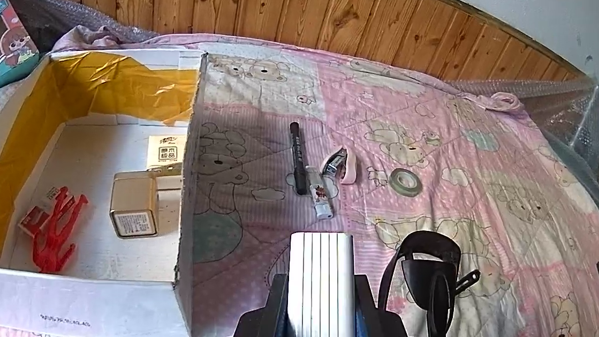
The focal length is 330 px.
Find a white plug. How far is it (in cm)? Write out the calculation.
Location: (322, 296)
Endpoints: (288, 296), (354, 296)
Size in the image = 354 - 288 = 66 px
Real size ~ 2.0 cm
Distance from the camera = focal length * real size / size in the image = 330 * 2.0 / 66 = 10.0 cm
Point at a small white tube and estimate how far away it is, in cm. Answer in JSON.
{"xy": [320, 200], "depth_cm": 39.4}
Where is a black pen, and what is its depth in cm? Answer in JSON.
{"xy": [296, 156], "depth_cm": 43.2}
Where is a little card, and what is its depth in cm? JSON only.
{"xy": [166, 149], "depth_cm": 36.0}
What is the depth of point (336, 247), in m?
0.10
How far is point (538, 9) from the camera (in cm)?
59.2
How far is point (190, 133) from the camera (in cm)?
25.6
